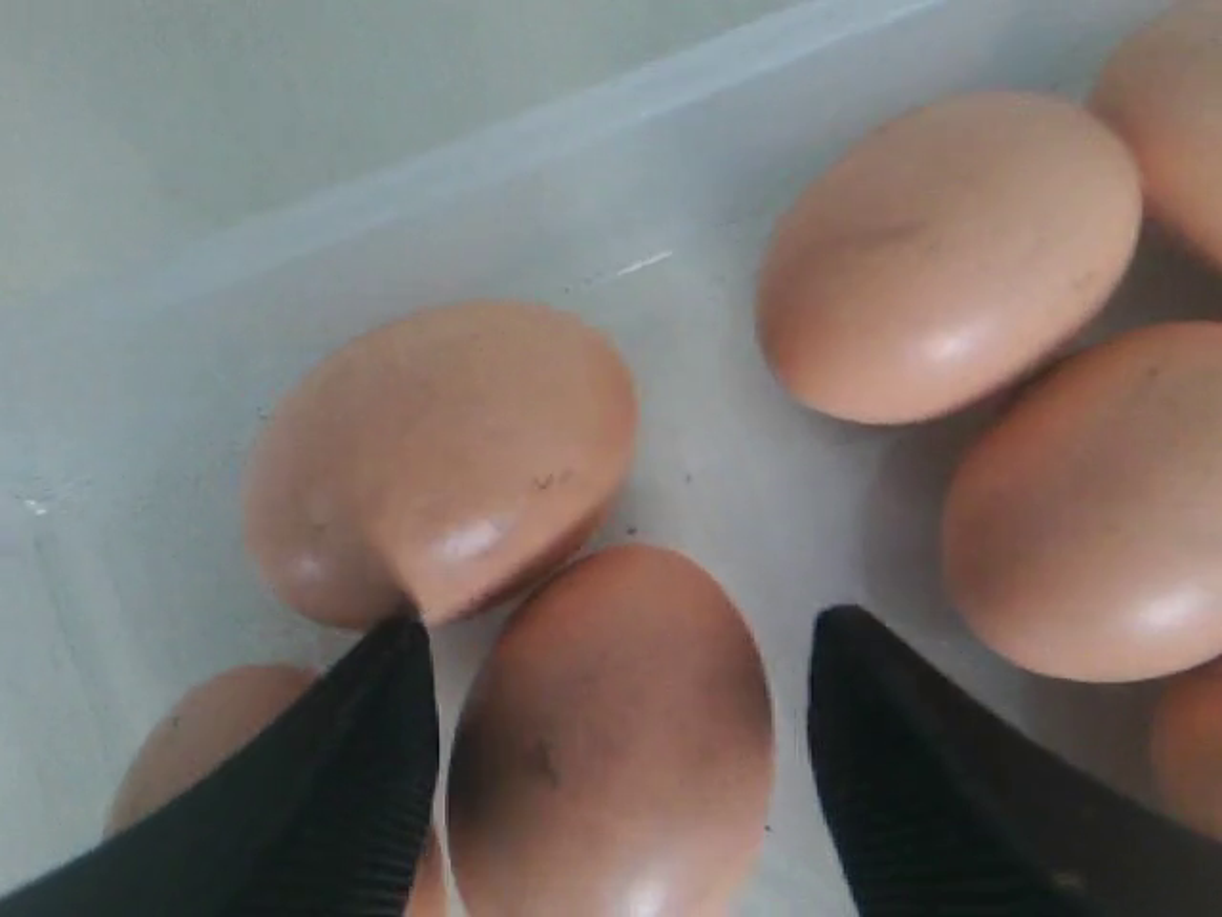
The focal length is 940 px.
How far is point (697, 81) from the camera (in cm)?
17.4
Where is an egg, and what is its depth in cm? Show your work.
Pixel: (969, 234)
Edge pixels: (859, 145), (1032, 366)
Span in pixels = sqrt((1032 - 859)^2 + (366 - 145)^2) = 281 px
Physical span: about 4.1 cm
Depth = focal length * physical span / span in pixels = 940 * 4.1 / 281 = 13.7 cm
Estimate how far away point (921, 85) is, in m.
0.17
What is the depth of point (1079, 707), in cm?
16.1
